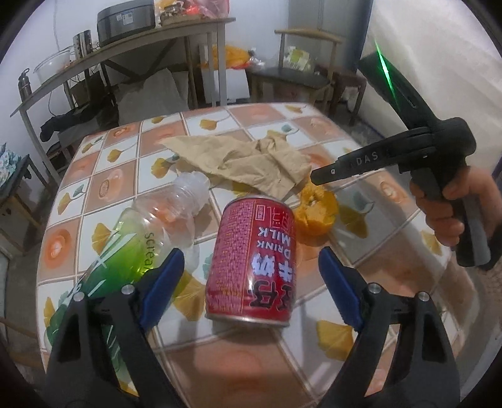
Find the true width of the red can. Probably around 5.7 centimeters.
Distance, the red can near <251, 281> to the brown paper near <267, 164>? ~15.9 centimeters
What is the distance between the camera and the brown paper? 23.3 centimeters from the camera.
